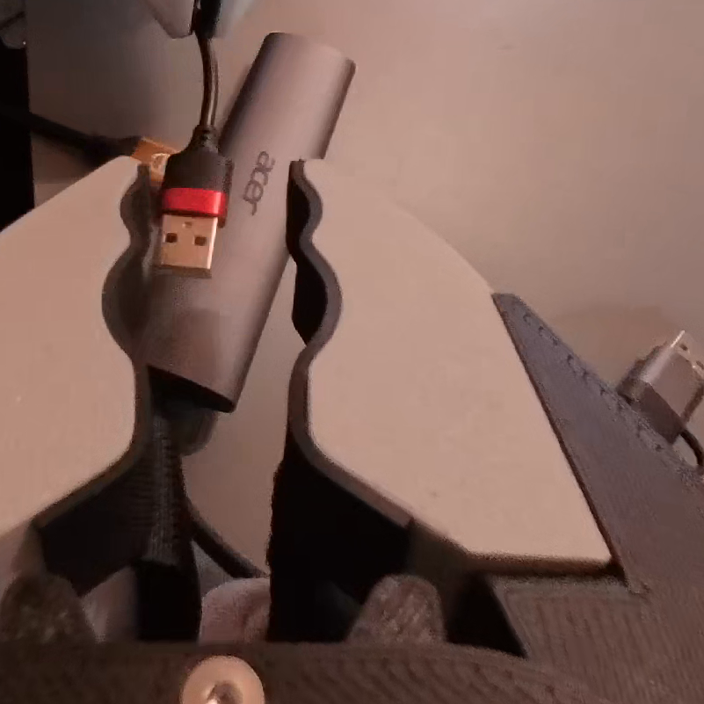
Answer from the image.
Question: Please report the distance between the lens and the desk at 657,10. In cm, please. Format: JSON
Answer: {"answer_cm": 27.8}

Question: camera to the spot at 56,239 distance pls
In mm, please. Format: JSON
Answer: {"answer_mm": 96}

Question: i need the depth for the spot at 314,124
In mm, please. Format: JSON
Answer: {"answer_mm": 186}

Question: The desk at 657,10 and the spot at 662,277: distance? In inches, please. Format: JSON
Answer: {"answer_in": 4.7}

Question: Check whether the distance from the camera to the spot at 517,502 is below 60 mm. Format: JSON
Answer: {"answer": false}

